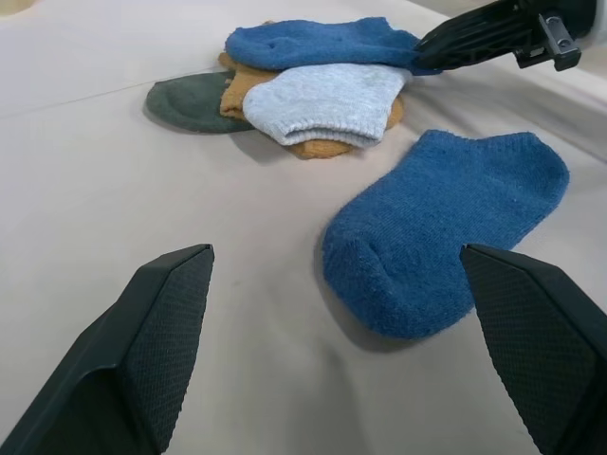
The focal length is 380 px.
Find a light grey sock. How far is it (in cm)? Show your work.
Position in the image: (336, 101)
Opposite edges: (244, 102), (391, 106)
Apparent size = √((391 − 244)² + (106 − 102)²) = 147 px
True size ≈ 9.2 cm
Depth = focal length × true size ÷ apparent size = 380 × 9.2 ÷ 147 = 23.8 cm
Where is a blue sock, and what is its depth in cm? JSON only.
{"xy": [458, 191], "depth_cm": 19.8}
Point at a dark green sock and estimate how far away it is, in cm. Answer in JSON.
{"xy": [186, 101], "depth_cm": 24.1}
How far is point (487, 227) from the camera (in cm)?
18.1
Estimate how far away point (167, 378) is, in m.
0.07
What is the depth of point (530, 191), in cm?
20.5
